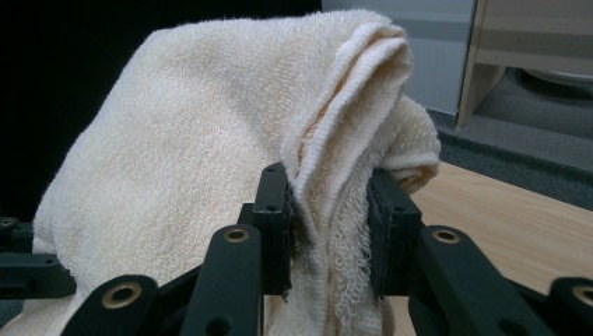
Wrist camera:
the spot at pixel x=479, y=137 vs the spot at pixel x=306, y=249 nearer camera ... spot at pixel x=306, y=249
the spot at pixel x=541, y=86 range from camera (millimeters) ... 1504
farther object (the spot at pixel x=423, y=45 | the spot at pixel x=351, y=56) ... spot at pixel x=423, y=45
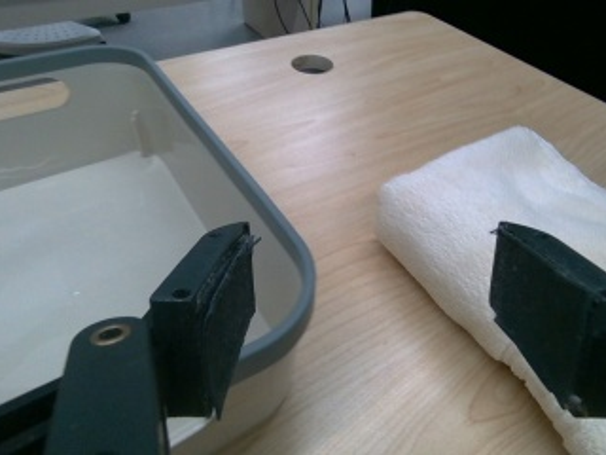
the spot at pixel x=408, y=171 vs the spot at pixel x=235, y=179 nearer camera ... spot at pixel x=235, y=179
the spot at pixel x=480, y=372 range from camera (millimeters) ... 227
farther object (the spot at pixel x=86, y=114 | the spot at pixel x=243, y=236) ... spot at pixel x=86, y=114
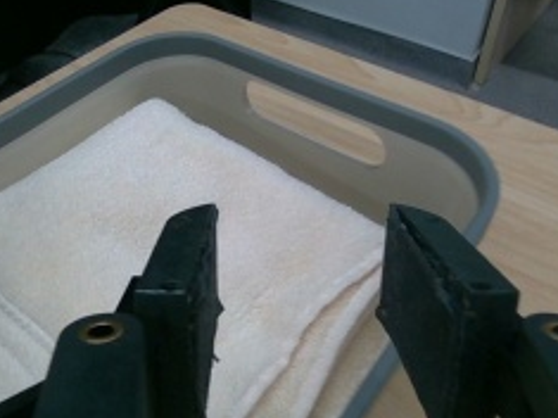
the spot at pixel x=381, y=36 vs the spot at pixel x=32, y=347 nearer camera ... spot at pixel x=32, y=347
the spot at pixel x=390, y=1 range from camera (millimeters) ... 1327
farther object (the spot at pixel x=224, y=324 | the spot at pixel x=250, y=32) ... spot at pixel x=250, y=32
